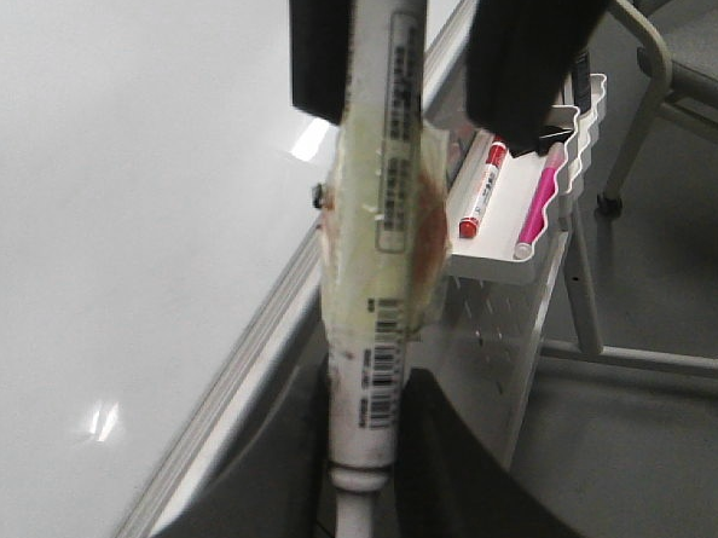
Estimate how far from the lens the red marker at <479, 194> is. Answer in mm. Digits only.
504

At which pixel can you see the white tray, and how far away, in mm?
<571, 157>, 515 millimetres

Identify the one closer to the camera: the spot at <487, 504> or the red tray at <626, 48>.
Not in view

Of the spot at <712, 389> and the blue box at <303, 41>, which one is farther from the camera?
Not found

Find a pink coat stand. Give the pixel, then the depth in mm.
Not found

